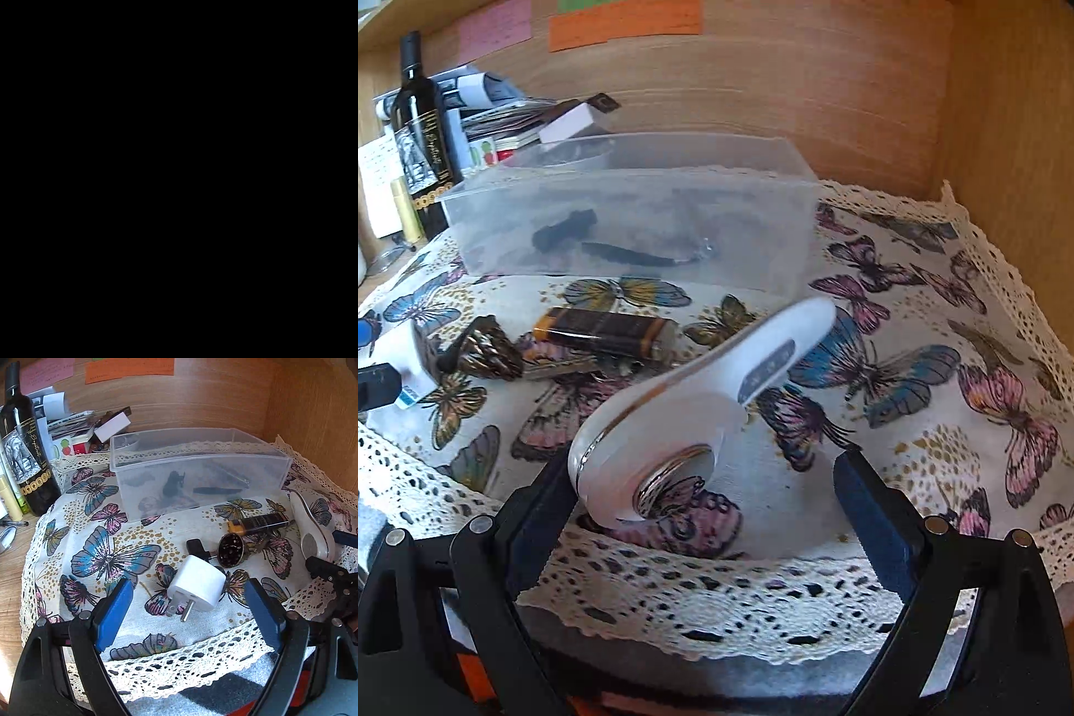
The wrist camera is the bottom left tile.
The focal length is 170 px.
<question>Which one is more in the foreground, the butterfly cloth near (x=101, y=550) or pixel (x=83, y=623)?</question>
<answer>pixel (x=83, y=623)</answer>
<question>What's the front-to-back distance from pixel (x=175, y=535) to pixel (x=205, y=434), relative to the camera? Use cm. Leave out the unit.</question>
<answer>11</answer>
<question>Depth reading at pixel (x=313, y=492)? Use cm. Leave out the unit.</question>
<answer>25</answer>
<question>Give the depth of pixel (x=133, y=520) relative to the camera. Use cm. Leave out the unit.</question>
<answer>20</answer>
